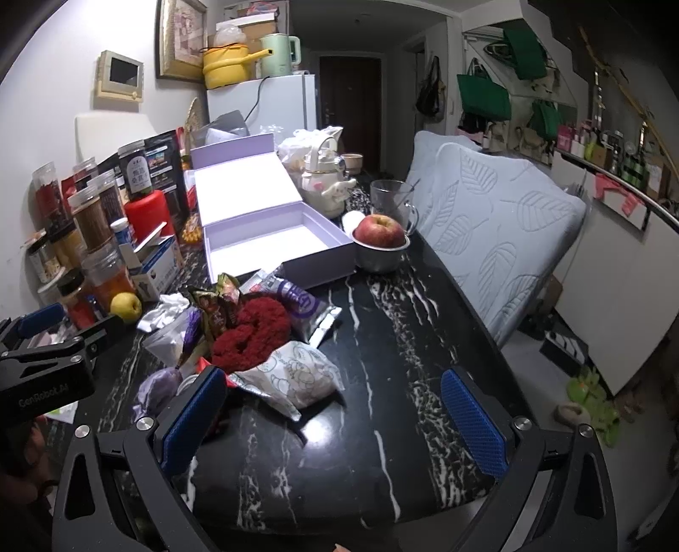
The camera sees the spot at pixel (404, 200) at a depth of 456 mm.
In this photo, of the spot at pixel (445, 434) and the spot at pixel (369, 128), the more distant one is the spot at pixel (369, 128).
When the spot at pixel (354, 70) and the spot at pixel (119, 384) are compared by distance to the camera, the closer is the spot at pixel (119, 384).
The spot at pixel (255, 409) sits 247 mm from the camera.
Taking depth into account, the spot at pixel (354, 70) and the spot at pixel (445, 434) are 4246 mm apart.
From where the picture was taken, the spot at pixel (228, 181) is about 551 mm away.
